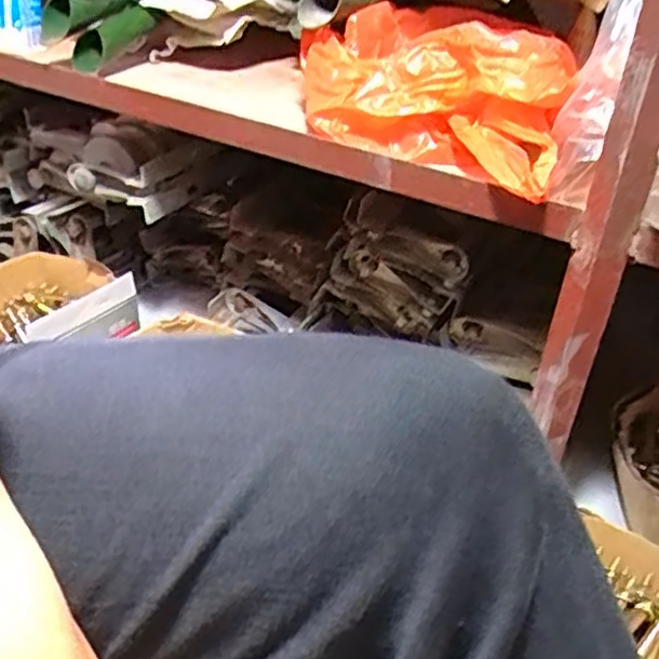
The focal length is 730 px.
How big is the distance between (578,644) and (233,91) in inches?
28.93

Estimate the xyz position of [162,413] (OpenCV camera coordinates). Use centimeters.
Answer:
(-5.0, 2.5, 21.9)

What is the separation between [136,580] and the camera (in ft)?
0.69

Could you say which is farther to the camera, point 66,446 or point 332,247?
point 332,247

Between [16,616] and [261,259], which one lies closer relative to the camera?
[16,616]

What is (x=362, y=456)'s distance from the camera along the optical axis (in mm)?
200

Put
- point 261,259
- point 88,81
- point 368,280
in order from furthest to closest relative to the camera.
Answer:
point 261,259 → point 368,280 → point 88,81

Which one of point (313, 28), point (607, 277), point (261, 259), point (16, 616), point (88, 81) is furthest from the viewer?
point (261, 259)

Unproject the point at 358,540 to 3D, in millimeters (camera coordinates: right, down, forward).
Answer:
(8, 58, 199)

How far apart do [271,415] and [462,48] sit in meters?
0.41

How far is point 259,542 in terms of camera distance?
201 millimetres

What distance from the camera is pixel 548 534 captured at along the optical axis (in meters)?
0.21

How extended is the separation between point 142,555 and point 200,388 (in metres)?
0.05

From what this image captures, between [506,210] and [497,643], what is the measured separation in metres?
0.37

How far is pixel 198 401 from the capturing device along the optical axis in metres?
0.22

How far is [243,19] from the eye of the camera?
27.56 inches

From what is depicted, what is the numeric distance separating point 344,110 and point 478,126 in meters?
0.11

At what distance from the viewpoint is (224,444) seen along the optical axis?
0.21 m

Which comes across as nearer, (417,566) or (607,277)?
(417,566)

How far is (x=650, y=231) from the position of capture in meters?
0.48

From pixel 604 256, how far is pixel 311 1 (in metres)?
0.31

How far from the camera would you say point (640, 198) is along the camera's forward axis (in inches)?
18.44

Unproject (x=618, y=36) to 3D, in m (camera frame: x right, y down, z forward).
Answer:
(0.164, -0.167, 0.411)
